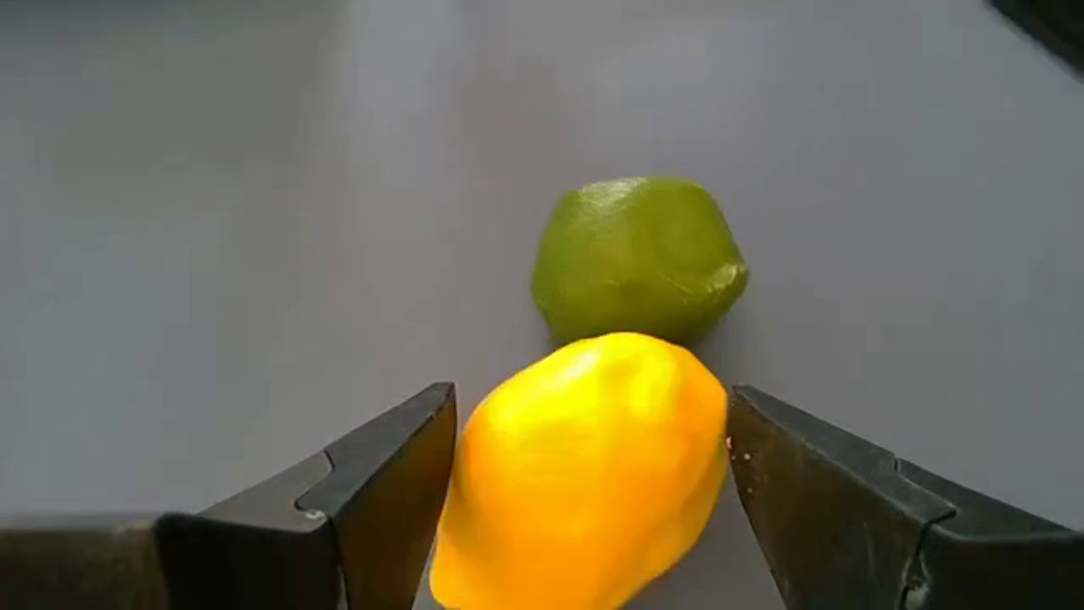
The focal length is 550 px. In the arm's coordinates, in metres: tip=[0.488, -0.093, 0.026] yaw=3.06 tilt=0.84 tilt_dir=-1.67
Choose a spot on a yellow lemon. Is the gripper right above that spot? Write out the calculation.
Yellow lemon: at (583, 475)
Spot straight below the gripper: (597, 406)
Offset right in the picture ≈ -0.005 m
Offset up in the picture ≈ -0.016 m
Picture right, in the arm's axes = (cos(yaw), sin(yaw)) = (cos(3.06), sin(3.06)) = (-0.997, 0.082)
Picture up, in the arm's axes = (-sin(yaw), cos(yaw)) = (-0.082, -0.997)
Move = offset right · picture right + offset up · picture up = -0.005 · (-0.997, 0.082) + (-0.016) · (-0.082, -0.997) = (0.006, 0.016) m
New position = tip + move = (0.488, -0.093) + (0.006, 0.016) = (0.494, -0.077) m
Distance to move = √(0.006² + 0.016²) = 0.017 m
Lined up (within 0.02 m)? 0.017 < 0.02, so yes
